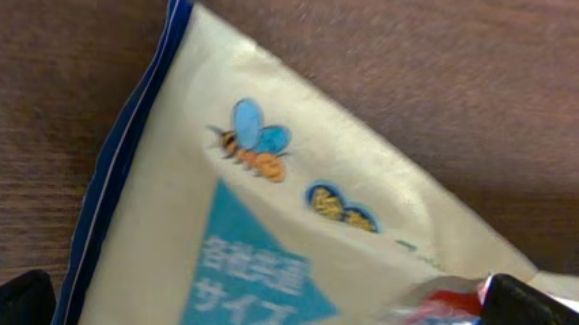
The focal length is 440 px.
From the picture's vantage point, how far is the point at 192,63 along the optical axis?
10.8cm

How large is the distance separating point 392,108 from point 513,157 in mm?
55

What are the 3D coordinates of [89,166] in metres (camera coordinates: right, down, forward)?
(-0.048, 0.001, 0.104)

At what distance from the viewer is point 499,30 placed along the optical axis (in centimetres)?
15.3

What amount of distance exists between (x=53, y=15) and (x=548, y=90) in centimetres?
16.4

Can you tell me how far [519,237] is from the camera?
165 millimetres

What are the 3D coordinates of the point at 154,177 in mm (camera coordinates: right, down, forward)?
(-32, 4, 104)

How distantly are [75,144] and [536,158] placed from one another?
15.4cm

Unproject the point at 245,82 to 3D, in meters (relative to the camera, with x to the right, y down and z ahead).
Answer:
(-0.012, -0.021, 0.114)

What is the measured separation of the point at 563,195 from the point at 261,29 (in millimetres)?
133

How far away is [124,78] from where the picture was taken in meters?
0.105

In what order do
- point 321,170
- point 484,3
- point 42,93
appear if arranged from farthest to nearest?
point 484,3 > point 321,170 > point 42,93

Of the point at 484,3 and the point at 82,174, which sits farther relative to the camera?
the point at 484,3

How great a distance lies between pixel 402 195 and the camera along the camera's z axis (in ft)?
0.447

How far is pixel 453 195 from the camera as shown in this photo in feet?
0.492

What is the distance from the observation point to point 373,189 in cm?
13.1

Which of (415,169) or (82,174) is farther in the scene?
(415,169)

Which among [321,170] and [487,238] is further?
[487,238]

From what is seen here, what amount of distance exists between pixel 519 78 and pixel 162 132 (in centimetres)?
12.6

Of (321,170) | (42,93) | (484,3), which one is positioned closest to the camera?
(42,93)

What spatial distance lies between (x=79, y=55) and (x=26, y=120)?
1.9cm

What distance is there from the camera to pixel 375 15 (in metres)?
0.132

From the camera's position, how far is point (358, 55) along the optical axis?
131mm
